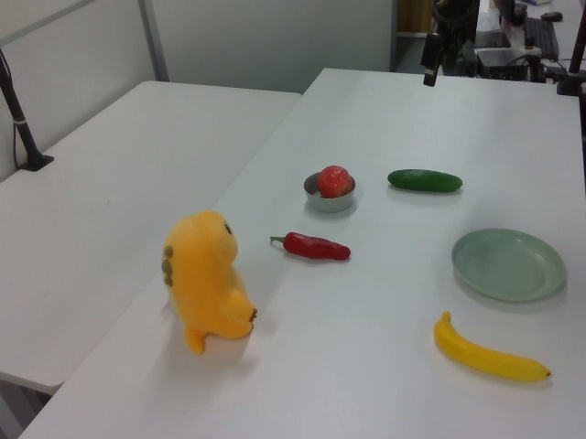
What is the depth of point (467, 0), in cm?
95.5
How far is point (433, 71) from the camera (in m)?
1.028
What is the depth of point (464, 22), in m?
0.981
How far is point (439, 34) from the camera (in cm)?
98.6
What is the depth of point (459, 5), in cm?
95.8
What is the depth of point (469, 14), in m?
0.974
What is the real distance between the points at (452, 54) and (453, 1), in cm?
14.8
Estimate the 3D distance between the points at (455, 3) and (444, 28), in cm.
4.7
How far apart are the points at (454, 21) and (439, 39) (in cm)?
4.3
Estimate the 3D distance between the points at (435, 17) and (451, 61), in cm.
13.1
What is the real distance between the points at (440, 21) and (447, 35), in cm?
2.7
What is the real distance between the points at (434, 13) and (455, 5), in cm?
4.3
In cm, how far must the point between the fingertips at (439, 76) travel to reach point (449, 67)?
4.4
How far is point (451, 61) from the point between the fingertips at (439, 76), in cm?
4.7
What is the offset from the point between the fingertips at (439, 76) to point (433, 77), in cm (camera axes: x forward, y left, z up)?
-4.6, 2.2, -1.4
